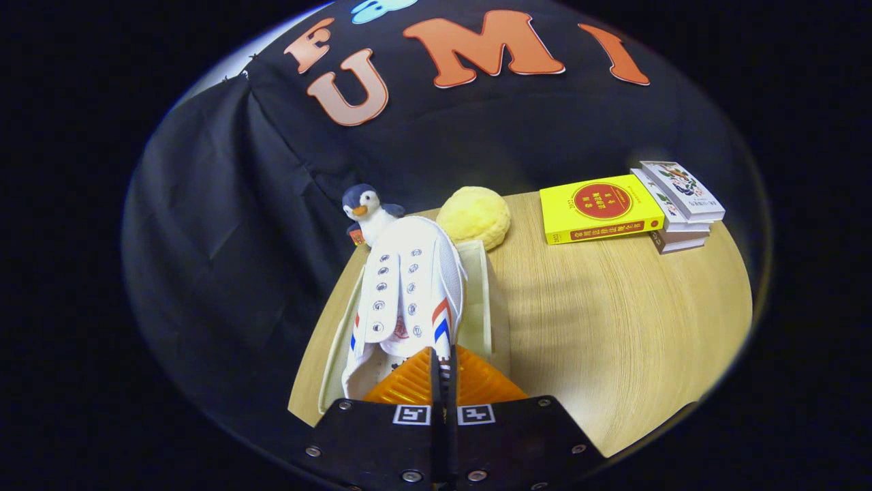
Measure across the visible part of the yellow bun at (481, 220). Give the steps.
Physical span: about 14.2 cm
Edge pixels: (444, 202), (506, 233)
Span in the image = sqrt((506 - 444)^2 + (233 - 202)^2) = 69 px
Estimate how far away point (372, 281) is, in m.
0.167
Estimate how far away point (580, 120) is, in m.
0.396
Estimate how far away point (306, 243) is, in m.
0.838
